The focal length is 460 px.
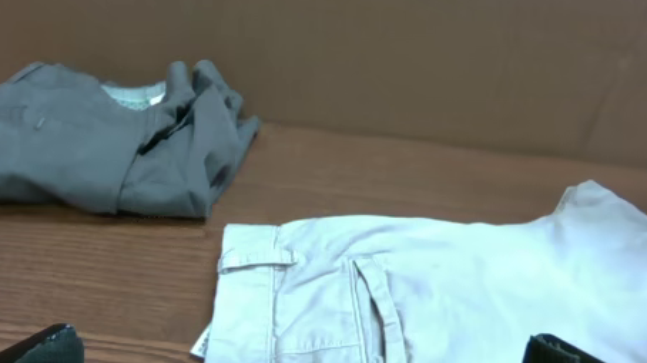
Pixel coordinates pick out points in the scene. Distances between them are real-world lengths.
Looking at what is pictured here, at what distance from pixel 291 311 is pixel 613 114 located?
551 millimetres

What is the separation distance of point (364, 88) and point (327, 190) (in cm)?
18.3

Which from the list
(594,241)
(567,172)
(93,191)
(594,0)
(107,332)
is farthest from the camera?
(567,172)

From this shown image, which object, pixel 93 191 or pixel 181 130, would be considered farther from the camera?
pixel 181 130

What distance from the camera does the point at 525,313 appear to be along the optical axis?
32.0 centimetres

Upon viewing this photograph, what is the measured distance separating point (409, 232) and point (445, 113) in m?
0.30

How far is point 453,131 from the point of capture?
63.7 cm

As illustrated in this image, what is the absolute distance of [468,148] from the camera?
2.067 ft

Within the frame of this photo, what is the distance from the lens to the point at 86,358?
272 mm

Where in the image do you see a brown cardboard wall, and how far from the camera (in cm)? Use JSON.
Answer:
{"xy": [345, 29], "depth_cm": 56.5}

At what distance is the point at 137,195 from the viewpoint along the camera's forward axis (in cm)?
37.7

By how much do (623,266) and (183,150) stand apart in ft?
1.28

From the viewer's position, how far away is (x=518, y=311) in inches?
12.65

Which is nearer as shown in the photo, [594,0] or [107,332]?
[107,332]

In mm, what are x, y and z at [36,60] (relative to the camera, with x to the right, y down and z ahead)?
(-377, -159, 590)

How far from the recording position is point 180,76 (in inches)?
19.87

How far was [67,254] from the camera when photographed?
348 millimetres

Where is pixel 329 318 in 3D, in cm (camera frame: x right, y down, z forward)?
(0.4, 8.6, 29.0)
